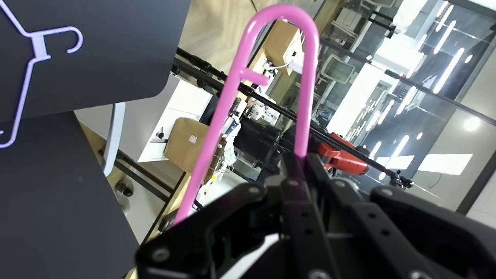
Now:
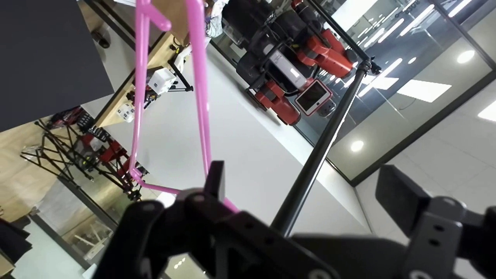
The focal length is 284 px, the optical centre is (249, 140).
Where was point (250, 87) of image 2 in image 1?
hidden
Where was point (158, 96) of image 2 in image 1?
hidden
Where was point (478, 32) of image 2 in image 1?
[475, 102]
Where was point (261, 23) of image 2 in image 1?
[271, 144]
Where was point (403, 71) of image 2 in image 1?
[416, 148]
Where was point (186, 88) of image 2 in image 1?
hidden
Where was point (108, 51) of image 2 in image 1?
[132, 199]
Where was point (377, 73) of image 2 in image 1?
[410, 185]
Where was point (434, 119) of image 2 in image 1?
[472, 192]
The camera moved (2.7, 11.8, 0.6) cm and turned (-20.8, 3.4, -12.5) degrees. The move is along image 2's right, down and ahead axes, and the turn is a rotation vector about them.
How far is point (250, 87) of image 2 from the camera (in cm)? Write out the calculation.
Same point in image 1: hidden, so can't triangulate
Depth by eye: about 243.4 cm
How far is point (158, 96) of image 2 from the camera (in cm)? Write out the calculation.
Same point in image 1: hidden, so can't triangulate
Depth by eye: about 209.2 cm
